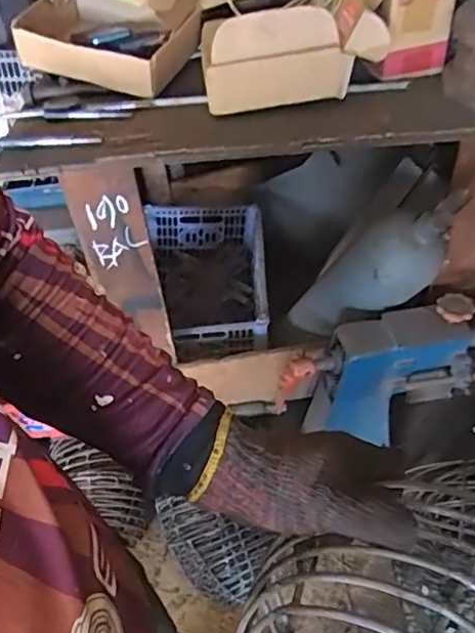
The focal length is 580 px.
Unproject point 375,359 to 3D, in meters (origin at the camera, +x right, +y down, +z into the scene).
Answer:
(0.249, 0.083, 1.071)

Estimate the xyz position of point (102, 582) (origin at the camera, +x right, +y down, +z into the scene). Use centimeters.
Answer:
(-6.3, 12.5, 25.6)

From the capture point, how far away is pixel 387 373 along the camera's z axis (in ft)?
3.621

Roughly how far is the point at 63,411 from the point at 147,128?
0.722m

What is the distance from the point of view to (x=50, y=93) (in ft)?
3.495

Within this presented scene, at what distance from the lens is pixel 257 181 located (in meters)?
1.836

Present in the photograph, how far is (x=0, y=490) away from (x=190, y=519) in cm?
97.4

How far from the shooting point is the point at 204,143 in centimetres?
90.8

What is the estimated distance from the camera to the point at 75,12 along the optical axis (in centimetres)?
114.5

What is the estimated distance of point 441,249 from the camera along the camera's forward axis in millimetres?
1092

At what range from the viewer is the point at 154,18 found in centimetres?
110.7

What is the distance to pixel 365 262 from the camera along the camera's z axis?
3.547 ft

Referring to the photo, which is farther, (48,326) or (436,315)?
(436,315)

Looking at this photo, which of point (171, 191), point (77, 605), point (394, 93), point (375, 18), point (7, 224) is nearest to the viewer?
point (77, 605)

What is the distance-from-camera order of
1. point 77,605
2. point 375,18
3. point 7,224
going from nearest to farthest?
1. point 77,605
2. point 7,224
3. point 375,18

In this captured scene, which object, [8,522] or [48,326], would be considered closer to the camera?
[8,522]

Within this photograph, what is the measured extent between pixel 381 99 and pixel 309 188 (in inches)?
28.65

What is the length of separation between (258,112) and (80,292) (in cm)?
68.5

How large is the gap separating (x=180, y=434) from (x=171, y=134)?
0.717 m

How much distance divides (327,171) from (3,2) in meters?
0.877

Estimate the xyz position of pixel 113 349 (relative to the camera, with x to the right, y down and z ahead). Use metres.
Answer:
(-0.078, 0.022, 0.362)

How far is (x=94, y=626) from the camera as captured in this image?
9.34 inches

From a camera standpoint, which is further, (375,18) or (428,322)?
(428,322)
